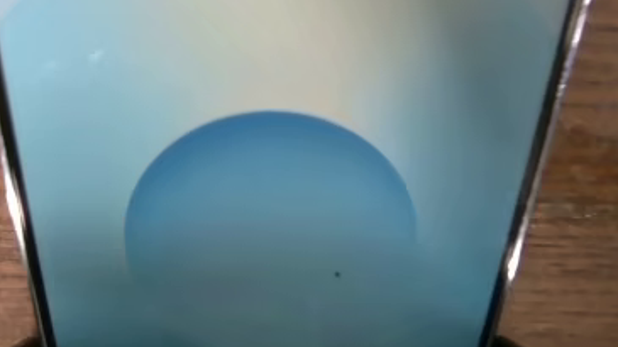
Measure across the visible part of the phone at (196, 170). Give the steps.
Real span ≈ 7.0 cm
Edge pixels: (5, 170), (537, 170)
Span in the image = 537 − 5 = 532 px
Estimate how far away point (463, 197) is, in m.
0.073
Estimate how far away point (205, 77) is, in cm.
6.5
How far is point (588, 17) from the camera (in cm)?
7.3
